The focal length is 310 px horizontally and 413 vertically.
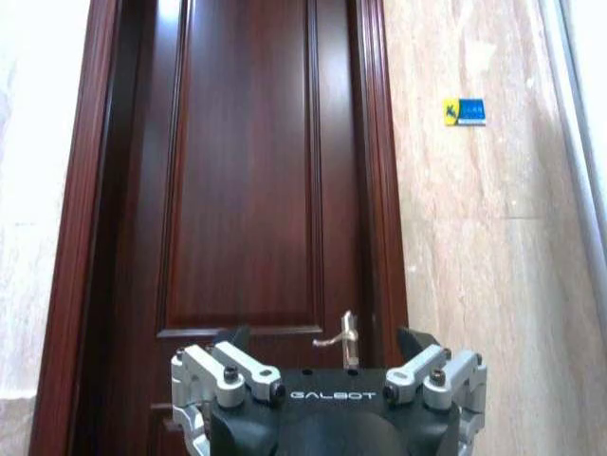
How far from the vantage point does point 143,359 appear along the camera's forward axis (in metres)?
0.793

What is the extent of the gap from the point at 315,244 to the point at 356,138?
275 millimetres

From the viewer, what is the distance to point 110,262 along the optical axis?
2.614ft

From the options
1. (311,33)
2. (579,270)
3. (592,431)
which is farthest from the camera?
(311,33)

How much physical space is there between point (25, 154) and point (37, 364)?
0.399m

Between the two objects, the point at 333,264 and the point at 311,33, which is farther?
the point at 311,33

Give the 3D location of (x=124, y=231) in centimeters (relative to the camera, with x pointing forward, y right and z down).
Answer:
(84.6, -51.3, 0.3)

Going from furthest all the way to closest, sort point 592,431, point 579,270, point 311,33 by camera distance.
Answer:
point 311,33
point 579,270
point 592,431

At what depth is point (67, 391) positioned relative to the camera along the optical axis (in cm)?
65.4

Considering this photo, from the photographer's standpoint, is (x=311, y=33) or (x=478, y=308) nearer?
(x=478, y=308)

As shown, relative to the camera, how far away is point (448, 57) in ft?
2.998

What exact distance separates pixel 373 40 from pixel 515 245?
58.2 centimetres

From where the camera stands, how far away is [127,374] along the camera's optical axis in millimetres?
781

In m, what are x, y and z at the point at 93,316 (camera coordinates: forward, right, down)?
(0.728, -0.518, 0.157)

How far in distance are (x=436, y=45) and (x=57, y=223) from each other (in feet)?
3.608

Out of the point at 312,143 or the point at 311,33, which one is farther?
the point at 311,33

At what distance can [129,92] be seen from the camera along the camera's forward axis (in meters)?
0.901

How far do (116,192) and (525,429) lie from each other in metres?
1.130

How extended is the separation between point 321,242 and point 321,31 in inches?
21.65

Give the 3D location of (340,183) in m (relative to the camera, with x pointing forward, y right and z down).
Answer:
(0.923, 0.096, -0.104)

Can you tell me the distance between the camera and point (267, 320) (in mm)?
835

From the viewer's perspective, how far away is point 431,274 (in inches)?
30.96

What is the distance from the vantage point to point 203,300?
0.837 meters
